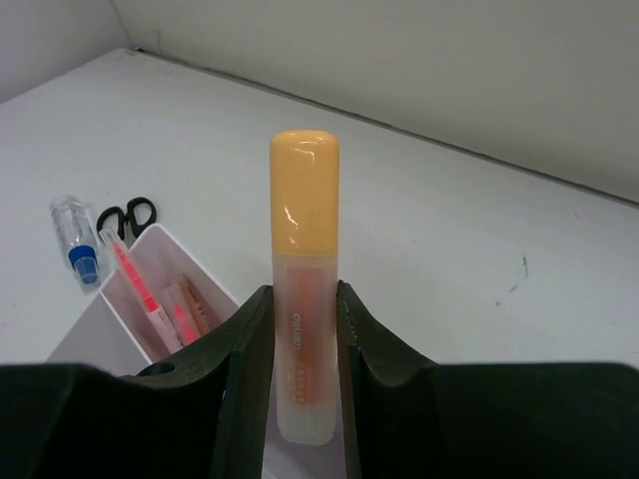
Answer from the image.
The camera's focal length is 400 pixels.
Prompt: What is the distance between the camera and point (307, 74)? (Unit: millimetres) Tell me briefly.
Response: From the viewpoint of this photo, point (307, 74) is 561 millimetres away.

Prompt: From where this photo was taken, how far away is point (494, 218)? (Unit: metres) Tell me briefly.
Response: Point (494, 218) is at a depth of 0.382 metres.

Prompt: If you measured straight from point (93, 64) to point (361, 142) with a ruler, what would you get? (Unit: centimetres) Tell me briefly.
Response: The vector from point (93, 64) to point (361, 142) has a length of 59.0 centimetres.

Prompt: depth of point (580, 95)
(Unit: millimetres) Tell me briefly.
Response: In camera coordinates, point (580, 95) has a depth of 359 millimetres.

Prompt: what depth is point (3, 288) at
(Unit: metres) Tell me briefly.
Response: Point (3, 288) appears at a camera distance of 0.388 metres.

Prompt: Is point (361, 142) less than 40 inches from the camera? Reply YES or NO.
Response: YES

